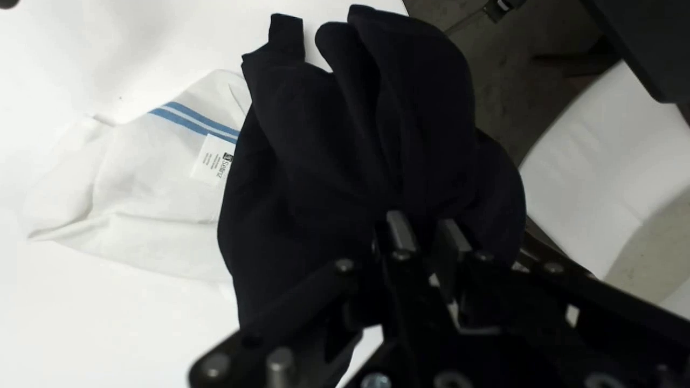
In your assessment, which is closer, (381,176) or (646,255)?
(381,176)

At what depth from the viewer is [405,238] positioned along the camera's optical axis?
143 mm

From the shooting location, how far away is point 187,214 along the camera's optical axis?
0.405 metres

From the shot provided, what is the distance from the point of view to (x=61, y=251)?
1.402ft

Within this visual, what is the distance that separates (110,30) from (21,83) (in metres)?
0.101

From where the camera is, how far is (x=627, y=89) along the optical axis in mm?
952

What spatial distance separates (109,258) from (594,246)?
1.082 m

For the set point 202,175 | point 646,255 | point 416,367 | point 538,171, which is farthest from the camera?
point 646,255

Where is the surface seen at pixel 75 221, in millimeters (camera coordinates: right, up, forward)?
(-271, -26, 397)

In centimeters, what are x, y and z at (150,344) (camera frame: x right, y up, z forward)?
(-22.7, -17.3, 45.9)

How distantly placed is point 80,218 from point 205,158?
14.5 centimetres

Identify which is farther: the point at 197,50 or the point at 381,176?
the point at 197,50

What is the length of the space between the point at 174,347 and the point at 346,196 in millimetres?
399

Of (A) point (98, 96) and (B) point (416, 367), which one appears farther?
(A) point (98, 96)

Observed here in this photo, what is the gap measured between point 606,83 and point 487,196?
100.1 centimetres

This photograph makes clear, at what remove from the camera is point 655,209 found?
102.8 centimetres

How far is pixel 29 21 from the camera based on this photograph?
38.5 centimetres

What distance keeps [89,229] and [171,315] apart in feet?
0.424

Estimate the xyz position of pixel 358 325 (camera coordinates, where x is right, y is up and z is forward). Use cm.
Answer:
(0.4, -4.0, 12.1)

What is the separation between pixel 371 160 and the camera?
163 millimetres

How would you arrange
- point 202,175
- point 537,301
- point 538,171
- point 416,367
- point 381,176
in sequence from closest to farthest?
point 416,367, point 537,301, point 381,176, point 202,175, point 538,171

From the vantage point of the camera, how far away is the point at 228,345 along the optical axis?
8.7cm

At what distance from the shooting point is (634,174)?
39.45 inches
